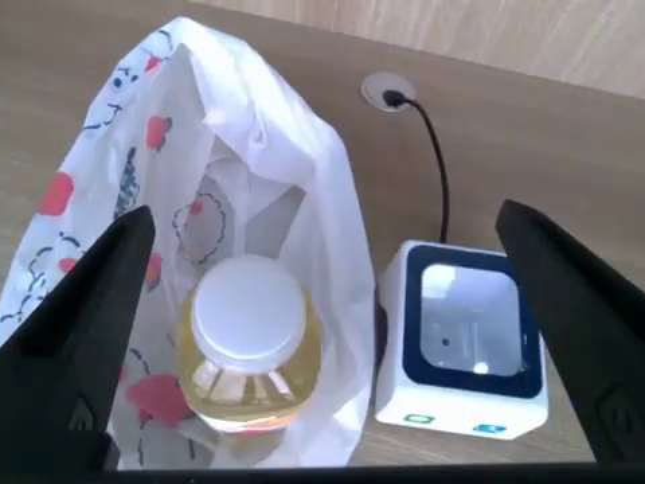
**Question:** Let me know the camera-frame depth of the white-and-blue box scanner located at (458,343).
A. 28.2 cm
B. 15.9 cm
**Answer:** A. 28.2 cm

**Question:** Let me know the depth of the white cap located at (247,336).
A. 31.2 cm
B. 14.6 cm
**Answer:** B. 14.6 cm

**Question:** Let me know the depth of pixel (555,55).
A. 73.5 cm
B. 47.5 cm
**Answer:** B. 47.5 cm

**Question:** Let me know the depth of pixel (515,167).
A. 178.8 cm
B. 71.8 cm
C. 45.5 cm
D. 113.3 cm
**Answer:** C. 45.5 cm

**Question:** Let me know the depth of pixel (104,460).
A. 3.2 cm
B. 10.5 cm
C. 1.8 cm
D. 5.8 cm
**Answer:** D. 5.8 cm

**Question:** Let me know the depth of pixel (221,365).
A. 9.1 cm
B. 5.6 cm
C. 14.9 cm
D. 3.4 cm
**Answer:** C. 14.9 cm

